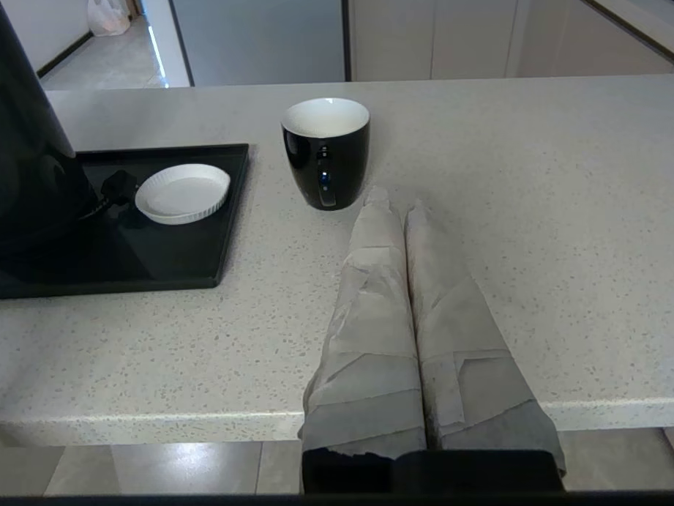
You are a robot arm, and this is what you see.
The distance between the camera and the point at (219,20) comes out to 175.0 cm.
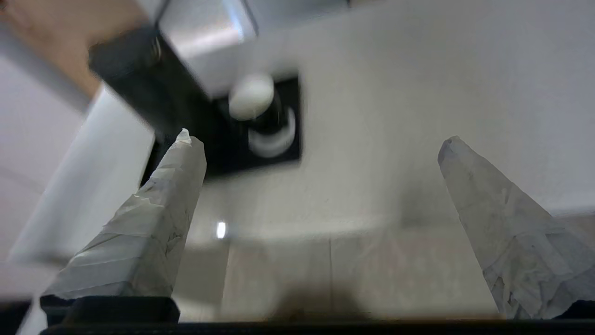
The distance between the camera and the point at (383,143) comes out to 49.9 cm.
